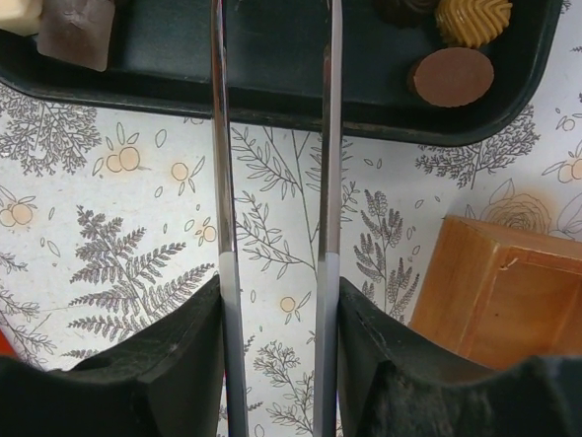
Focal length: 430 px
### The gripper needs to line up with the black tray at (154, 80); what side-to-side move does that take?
0.056 meters to the left

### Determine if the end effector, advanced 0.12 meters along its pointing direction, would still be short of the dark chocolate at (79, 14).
No

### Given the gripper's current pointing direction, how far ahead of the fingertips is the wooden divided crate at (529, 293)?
0.042 meters

